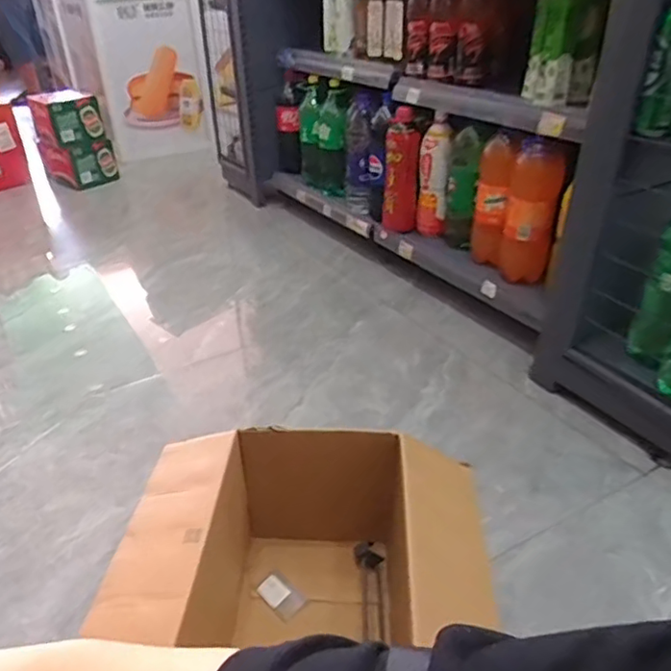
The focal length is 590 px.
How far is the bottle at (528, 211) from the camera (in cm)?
133.3
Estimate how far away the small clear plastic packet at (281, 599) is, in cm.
84.8
